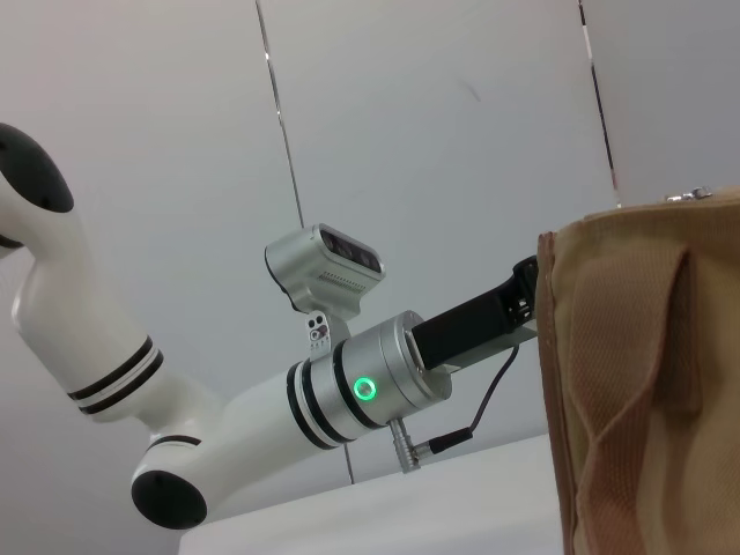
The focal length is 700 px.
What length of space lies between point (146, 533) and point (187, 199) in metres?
0.361

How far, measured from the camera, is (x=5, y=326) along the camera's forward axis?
73.1cm

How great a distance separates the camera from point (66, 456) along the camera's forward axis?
73.7cm

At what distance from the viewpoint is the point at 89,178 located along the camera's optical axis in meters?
0.757

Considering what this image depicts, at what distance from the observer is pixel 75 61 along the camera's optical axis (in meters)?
0.757

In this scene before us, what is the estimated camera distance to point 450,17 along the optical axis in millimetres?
849

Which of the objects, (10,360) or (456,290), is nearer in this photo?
(10,360)

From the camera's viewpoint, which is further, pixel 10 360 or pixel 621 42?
pixel 621 42

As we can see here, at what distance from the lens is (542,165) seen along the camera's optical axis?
0.870m

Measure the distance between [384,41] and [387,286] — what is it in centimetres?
29.0

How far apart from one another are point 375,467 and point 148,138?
449mm

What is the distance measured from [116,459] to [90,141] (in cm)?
34.1

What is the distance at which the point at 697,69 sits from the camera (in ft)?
2.513

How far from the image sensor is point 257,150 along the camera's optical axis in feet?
2.611

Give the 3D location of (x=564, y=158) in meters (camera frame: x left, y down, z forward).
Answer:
(-0.233, -0.150, 0.876)

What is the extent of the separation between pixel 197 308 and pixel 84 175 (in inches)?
7.25

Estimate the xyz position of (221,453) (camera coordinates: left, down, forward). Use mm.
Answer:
(102, 114, 459)

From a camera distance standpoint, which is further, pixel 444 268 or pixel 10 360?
pixel 444 268

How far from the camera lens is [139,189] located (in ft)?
2.522

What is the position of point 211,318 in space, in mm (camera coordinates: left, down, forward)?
(186, 44, 779)

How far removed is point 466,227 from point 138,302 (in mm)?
387
